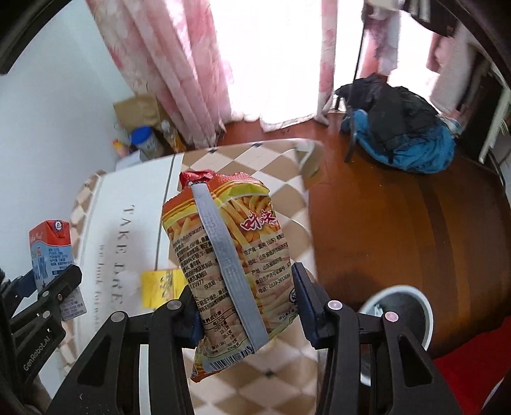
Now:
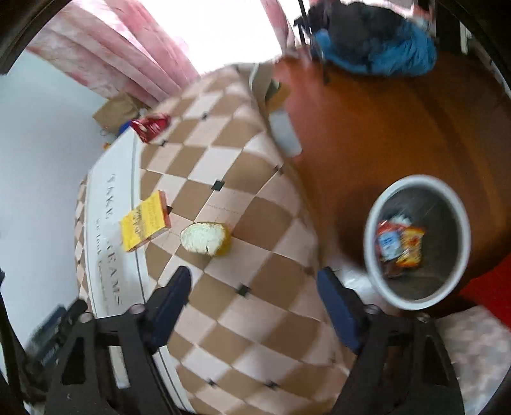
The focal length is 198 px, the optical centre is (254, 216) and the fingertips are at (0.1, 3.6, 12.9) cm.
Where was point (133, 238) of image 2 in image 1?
[156, 300]
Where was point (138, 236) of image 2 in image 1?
[164, 301]
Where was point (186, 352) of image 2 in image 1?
[196, 407]
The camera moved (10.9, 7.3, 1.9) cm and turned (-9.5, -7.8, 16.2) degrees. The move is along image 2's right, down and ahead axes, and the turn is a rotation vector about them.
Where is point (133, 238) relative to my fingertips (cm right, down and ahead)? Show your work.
Same point in image 1: (156, 300)
Lens distortion: too large to triangulate
Depth ~ 25.5 cm
Right of the camera ~ -18.1 cm
Down from the camera ~ 3.4 cm
Offset = (right, down, depth) - fingertips = (-18.1, 3.4, 25.5) - (0.1, 3.6, 12.9) = (-18.2, -0.2, 12.6) cm
If I closed now, would that point be between the fingertips? no
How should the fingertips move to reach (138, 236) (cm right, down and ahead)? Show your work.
Same point in image 1: (164, 301)
Lens distortion: too large to triangulate
Depth ~ 25.1 cm
Right of the camera ~ -16.8 cm
Down from the camera ~ 2.9 cm
Offset = (right, down, depth) - fingertips = (-16.8, 2.9, 25.1) - (0.1, 3.6, 12.9) = (-16.9, -0.7, 12.2) cm
If I closed now, would that point be between the fingertips? no
